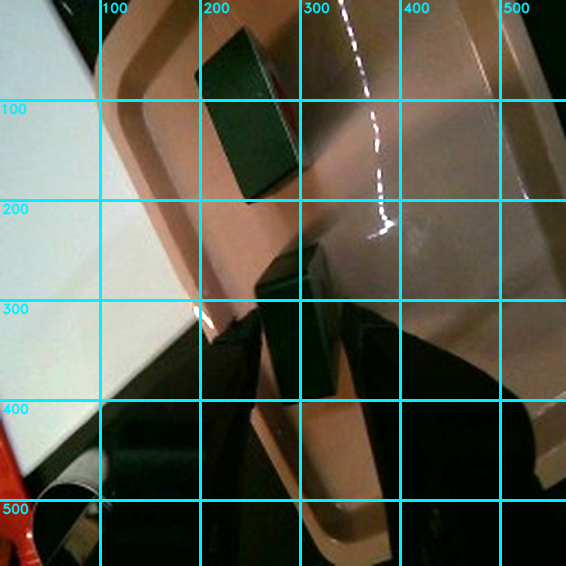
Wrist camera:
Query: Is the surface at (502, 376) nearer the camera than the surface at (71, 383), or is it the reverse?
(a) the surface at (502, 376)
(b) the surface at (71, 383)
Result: a
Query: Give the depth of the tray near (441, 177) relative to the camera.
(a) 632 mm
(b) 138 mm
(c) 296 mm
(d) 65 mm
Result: b
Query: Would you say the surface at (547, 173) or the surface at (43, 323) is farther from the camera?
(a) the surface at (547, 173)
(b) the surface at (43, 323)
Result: b
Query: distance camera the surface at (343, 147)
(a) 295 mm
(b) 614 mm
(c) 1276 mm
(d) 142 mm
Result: d
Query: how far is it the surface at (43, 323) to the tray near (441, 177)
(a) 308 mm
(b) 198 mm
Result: b
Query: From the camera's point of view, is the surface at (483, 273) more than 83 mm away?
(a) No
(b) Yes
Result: b
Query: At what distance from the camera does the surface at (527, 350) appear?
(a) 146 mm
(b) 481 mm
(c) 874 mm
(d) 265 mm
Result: a
